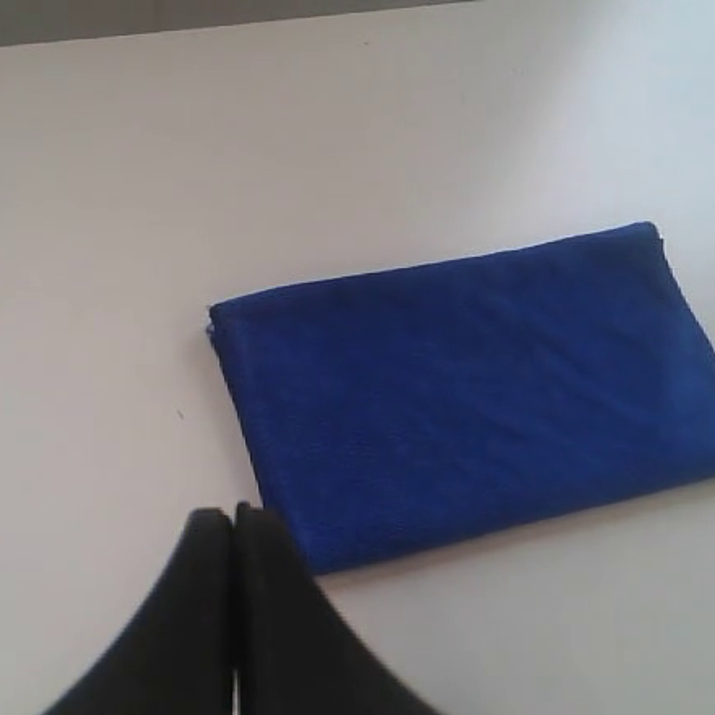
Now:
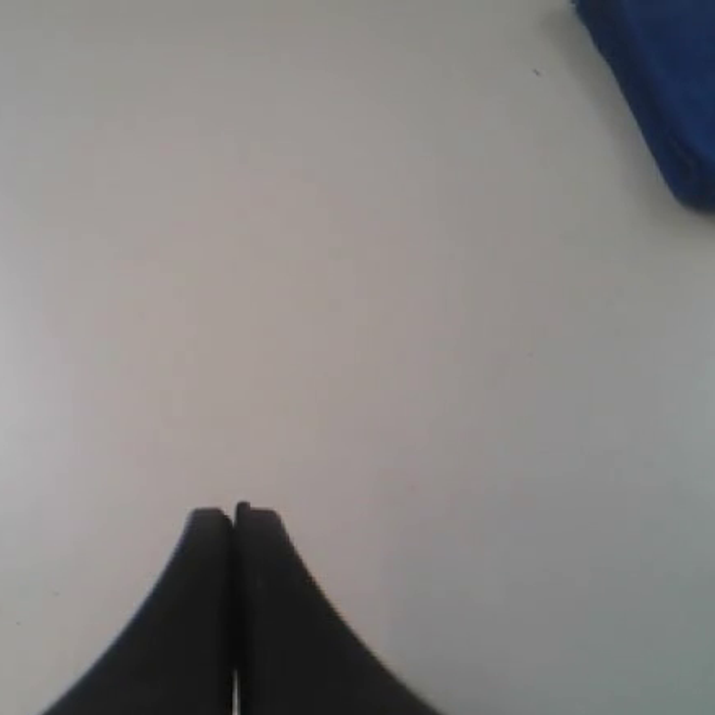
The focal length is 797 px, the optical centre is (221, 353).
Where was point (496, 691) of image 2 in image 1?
out of view
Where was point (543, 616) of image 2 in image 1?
out of view
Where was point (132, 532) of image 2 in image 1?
out of view
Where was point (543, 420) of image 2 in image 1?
out of view
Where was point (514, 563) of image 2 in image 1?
out of view
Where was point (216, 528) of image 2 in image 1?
on the gripper
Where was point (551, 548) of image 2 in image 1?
out of view
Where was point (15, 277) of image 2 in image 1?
out of view
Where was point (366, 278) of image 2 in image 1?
hidden
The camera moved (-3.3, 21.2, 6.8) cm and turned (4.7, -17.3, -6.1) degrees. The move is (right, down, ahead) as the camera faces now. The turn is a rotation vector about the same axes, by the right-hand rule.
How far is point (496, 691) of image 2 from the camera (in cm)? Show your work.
Same point in image 1: out of view, so can't triangulate
Estimated depth ≈ 19.5 cm
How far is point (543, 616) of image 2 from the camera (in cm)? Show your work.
Same point in image 1: out of view, so can't triangulate
Estimated depth ≈ 20.3 cm
